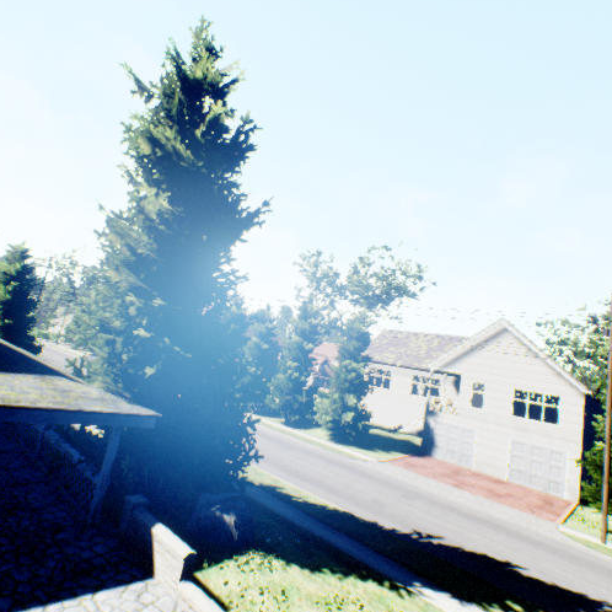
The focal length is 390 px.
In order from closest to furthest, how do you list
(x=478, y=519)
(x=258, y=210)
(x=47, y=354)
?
1. (x=258, y=210)
2. (x=478, y=519)
3. (x=47, y=354)

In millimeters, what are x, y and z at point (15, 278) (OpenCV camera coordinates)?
(-22335, -2160, 28612)

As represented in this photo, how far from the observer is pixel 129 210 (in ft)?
35.9

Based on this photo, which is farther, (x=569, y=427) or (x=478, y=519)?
(x=569, y=427)

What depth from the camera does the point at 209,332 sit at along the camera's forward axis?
443 inches

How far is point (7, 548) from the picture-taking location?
26.8 feet

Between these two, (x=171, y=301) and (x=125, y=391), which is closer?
(x=125, y=391)

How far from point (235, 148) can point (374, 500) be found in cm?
1586

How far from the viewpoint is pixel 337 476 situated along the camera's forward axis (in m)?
21.1

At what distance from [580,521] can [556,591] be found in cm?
1311

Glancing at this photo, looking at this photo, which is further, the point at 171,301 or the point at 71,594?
the point at 171,301

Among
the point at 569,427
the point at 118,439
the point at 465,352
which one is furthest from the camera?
the point at 465,352

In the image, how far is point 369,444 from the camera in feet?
105

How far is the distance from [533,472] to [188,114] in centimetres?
3003

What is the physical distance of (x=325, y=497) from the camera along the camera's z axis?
56.0 ft

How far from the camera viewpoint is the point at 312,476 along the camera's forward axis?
65.5ft

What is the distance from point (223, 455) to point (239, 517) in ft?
7.99

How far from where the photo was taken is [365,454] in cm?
2914

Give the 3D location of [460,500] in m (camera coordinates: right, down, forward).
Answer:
(7.99, 10.15, 21.82)

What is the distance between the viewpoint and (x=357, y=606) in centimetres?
941

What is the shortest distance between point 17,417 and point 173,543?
14.0ft

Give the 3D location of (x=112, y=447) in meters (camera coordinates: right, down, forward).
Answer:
(-5.11, 3.70, 10.19)

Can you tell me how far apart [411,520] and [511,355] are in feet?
59.7
